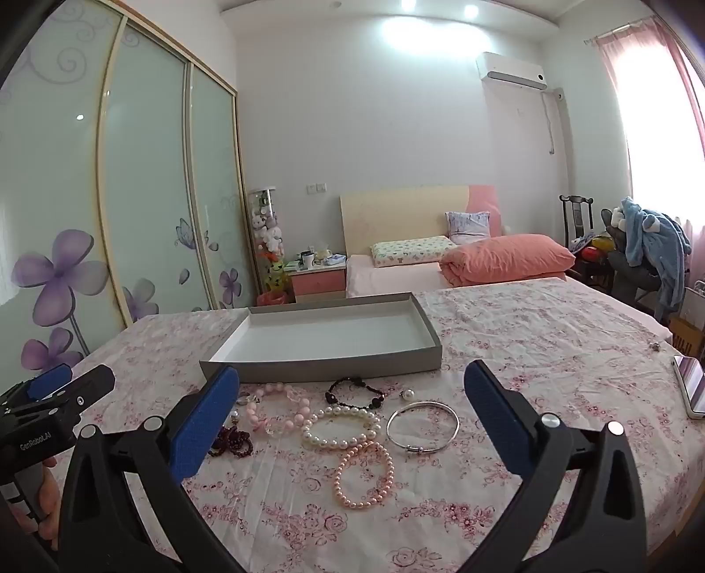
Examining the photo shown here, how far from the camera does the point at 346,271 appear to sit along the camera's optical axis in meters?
2.136

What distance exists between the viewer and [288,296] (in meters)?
2.298

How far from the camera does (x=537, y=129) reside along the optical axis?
2.051 metres

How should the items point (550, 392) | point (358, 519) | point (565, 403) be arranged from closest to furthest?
point (358, 519) → point (565, 403) → point (550, 392)

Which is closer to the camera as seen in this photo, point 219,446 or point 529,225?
point 219,446

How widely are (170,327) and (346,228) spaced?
1.912m

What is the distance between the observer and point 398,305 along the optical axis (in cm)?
50.0

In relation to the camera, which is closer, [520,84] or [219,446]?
[219,446]

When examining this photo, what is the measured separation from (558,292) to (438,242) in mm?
1679

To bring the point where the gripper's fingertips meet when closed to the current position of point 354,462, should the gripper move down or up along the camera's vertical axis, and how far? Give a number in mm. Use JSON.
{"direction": "down", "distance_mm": 118}

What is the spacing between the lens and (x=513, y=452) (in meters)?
0.060

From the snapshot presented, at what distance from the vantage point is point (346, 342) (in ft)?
1.357

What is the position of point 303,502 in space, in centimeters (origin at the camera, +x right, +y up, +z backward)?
(-3.8, -17.2, -16.3)

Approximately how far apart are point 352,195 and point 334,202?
18.6 centimetres

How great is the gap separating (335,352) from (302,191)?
217.9 centimetres

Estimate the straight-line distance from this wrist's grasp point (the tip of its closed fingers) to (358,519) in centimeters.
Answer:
13.7

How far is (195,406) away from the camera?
71mm

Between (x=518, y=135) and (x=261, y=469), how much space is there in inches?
122.70

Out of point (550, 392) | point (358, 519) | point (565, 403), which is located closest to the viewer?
point (358, 519)

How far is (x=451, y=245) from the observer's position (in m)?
1.995

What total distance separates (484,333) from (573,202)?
2.529 meters

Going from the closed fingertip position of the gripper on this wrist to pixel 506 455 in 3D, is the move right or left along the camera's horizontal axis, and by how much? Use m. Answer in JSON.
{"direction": "right", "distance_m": 0.047}

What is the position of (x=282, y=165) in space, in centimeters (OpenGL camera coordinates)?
(-63.0, 109.1, -223.9)

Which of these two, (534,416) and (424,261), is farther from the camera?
(424,261)

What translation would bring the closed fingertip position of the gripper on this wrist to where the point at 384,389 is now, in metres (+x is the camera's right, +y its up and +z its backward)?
(0.036, -0.083, -0.170)

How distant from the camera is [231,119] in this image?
199.8 cm

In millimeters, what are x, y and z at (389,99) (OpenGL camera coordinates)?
(341, 1700, -2049)
